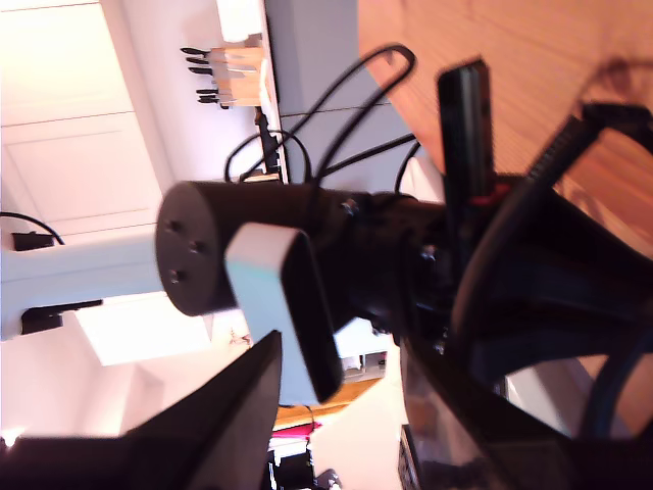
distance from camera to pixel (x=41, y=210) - 94 inches
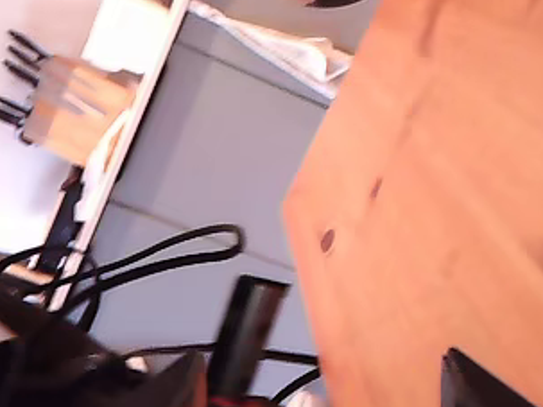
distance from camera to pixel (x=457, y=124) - 21 inches
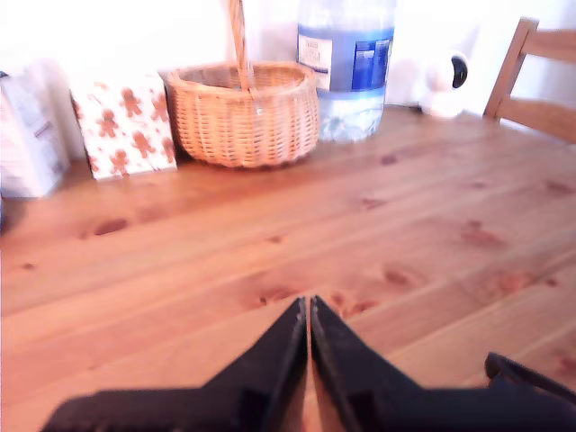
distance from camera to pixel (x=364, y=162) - 25 inches
